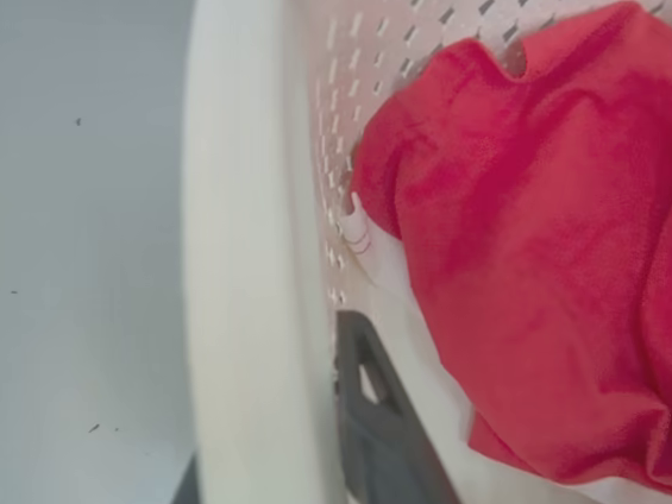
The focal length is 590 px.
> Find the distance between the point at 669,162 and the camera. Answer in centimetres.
Its depth is about 18.5 centimetres.
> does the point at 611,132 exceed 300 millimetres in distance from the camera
No.
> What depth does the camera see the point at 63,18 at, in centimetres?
Somewhere near 20.9 centimetres.
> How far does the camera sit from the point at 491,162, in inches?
The camera is 7.7 inches from the point at 491,162.
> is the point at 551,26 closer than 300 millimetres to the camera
Yes.
